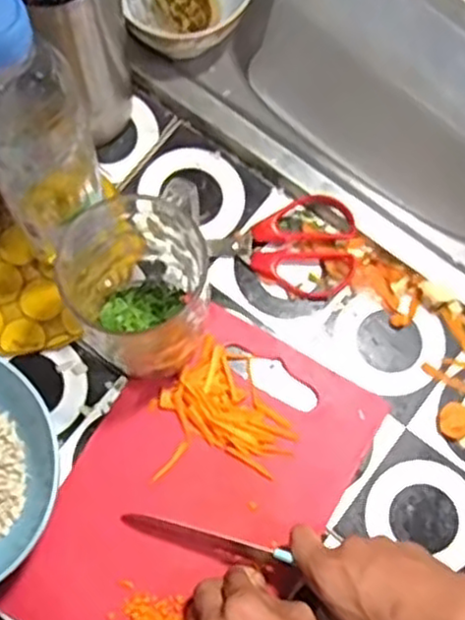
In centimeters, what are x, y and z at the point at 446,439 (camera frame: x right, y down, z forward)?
(16.2, 9.9, 54.5)

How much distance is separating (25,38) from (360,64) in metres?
0.328

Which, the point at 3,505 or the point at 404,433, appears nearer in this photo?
the point at 3,505

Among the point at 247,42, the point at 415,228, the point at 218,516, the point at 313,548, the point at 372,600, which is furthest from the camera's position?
the point at 247,42

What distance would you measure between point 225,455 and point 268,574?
3.56 inches

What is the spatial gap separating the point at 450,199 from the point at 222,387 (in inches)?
10.98

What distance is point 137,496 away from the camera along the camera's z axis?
51.0 cm

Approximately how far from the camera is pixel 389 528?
0.519 metres

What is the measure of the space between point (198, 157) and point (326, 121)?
14.2 cm

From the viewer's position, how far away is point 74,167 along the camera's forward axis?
0.450 m

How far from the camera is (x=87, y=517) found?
0.504 meters

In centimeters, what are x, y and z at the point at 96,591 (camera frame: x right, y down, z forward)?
(-9.6, 20.0, 48.9)

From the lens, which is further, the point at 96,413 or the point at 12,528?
the point at 96,413

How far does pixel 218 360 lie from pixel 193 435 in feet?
0.197

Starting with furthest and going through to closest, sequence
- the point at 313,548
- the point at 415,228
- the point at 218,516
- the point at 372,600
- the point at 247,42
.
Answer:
the point at 247,42 → the point at 415,228 → the point at 218,516 → the point at 313,548 → the point at 372,600

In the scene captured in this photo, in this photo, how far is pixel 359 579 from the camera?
0.424 metres

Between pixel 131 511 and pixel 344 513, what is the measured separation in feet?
0.518

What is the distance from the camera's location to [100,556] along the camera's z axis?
19.54 inches

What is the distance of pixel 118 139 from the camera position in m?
0.614

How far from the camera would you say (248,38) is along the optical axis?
0.714m

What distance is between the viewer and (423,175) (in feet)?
2.155

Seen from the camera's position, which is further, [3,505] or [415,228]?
[415,228]

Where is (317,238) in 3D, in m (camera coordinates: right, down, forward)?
(0.066, -0.054, 0.587)
